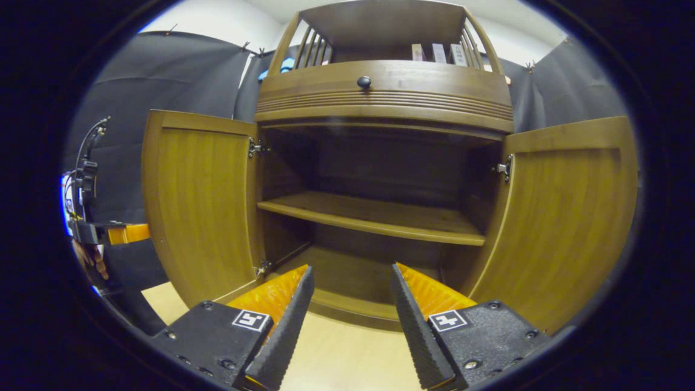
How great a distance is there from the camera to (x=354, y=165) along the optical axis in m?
0.672

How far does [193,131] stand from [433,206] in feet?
2.185

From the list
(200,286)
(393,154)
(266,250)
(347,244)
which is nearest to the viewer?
(200,286)

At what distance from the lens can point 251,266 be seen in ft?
1.474

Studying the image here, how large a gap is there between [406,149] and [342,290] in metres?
0.551

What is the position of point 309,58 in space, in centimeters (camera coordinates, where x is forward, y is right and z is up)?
(55.9, -14.8, 59.4)

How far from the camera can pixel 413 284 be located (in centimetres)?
11.3

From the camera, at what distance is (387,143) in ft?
2.058

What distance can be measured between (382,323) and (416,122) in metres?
0.613

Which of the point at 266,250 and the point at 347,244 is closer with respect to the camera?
the point at 266,250

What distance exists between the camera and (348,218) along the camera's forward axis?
420 mm

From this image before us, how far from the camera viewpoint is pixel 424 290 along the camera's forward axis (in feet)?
0.331

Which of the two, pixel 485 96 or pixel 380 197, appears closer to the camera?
pixel 485 96

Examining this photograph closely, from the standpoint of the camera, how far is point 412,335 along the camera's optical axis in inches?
2.76

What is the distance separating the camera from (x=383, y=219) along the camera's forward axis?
0.431 m

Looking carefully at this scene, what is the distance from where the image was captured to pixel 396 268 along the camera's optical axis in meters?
0.139

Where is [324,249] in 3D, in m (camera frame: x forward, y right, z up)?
(0.785, -0.097, -0.258)

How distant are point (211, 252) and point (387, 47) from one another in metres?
1.008

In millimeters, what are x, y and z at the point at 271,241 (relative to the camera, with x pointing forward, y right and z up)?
(522, -220, -151)

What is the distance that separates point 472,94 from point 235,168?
1.595 ft

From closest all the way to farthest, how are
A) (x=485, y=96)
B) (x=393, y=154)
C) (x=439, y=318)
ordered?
(x=439, y=318) → (x=485, y=96) → (x=393, y=154)

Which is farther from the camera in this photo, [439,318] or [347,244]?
[347,244]

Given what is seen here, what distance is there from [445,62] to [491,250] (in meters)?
0.612
